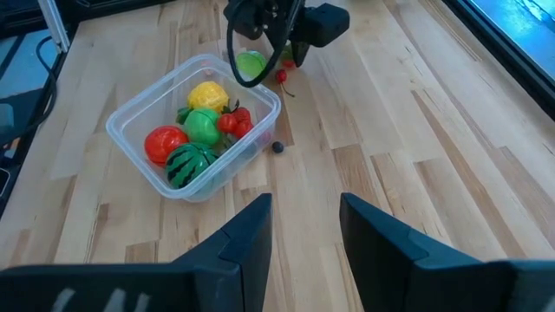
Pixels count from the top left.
- Depth ordering question: the spot at (198, 68) in front of the spot at (266, 56) relative to the camera? Return a boolean.
- True
- Distance of the spot at (202, 289) from the lens (cm)? A rough figure will do.
- 4 cm.
- Find the depth of the spot at (395, 148). (in cm) A rough figure will do.
- 36 cm.
- Estimate the true distance between the spot at (395, 148) and the spot at (17, 218). (in cm) A rough figure will do.
- 51 cm.
- I'd like the distance from the camera to the spot at (17, 218). (in cm) A rough figure will do.
- 37 cm.
- What depth would a depth sensor at the camera report for the spot at (324, 112) (cm)? A rough figure will do.
- 41 cm.
- The spot at (57, 151) is how far from the camera (cm)? A rough figure will do.
- 43 cm.
